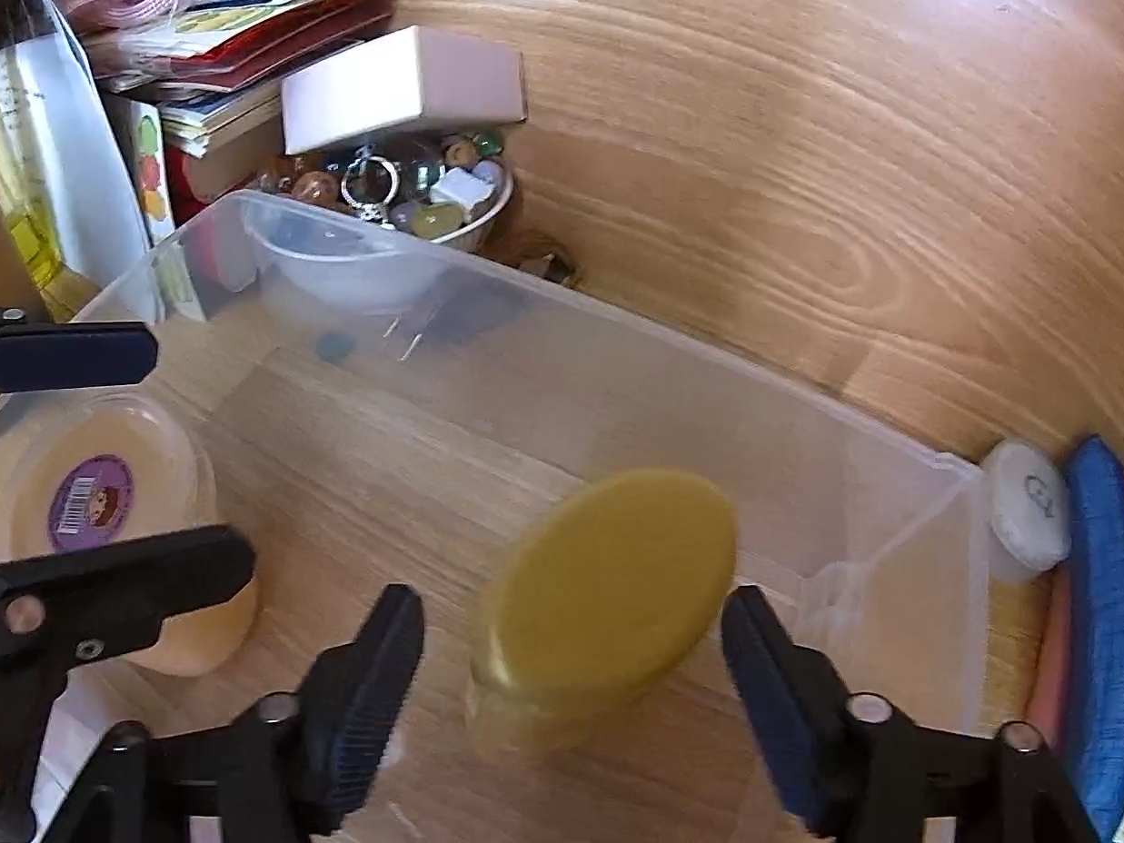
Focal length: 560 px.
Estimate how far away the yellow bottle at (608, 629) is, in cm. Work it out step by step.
True size: about 2.3 cm
Edge pixels: (526, 534), (655, 683)
Apparent size = sqrt((655 - 526)^2 + (683 - 534)^2) = 197 px
Distance from the camera = focal length * true size / apparent size = 560 * 2.3 / 197 = 6.5 cm
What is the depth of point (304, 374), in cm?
20.6
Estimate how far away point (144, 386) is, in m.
0.191
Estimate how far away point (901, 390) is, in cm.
22.6
